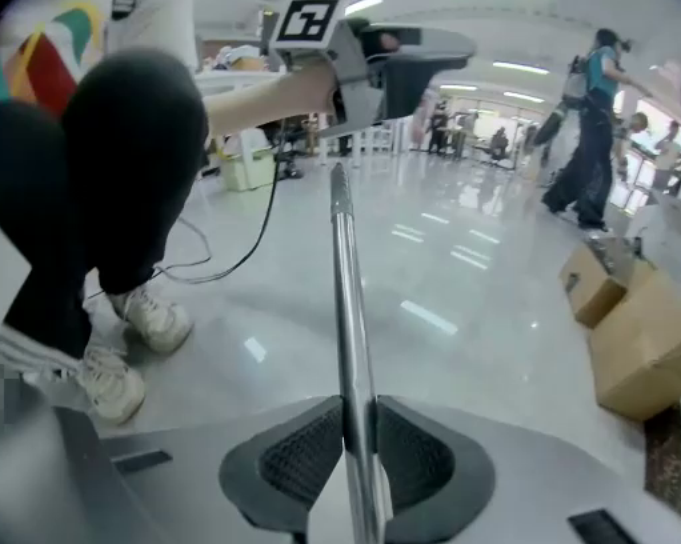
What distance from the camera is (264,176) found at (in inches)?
49.28

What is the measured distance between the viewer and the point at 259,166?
120.1 centimetres

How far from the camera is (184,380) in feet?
0.83

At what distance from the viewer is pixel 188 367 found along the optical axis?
0.27 m

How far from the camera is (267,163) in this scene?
1.23 m

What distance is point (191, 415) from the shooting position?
0.21 meters

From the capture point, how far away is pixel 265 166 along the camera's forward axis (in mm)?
1234

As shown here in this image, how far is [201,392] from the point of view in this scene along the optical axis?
23.9 centimetres
